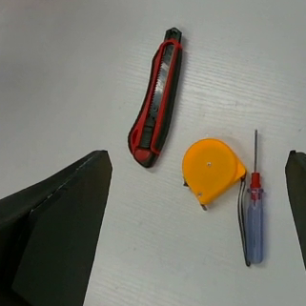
In this image, the tape measure at x=211, y=169 sits on the gripper's right.
Depth-wise, along the approach, the tape measure at x=211, y=169 lies in front of the fingers by 11.4 centimeters.
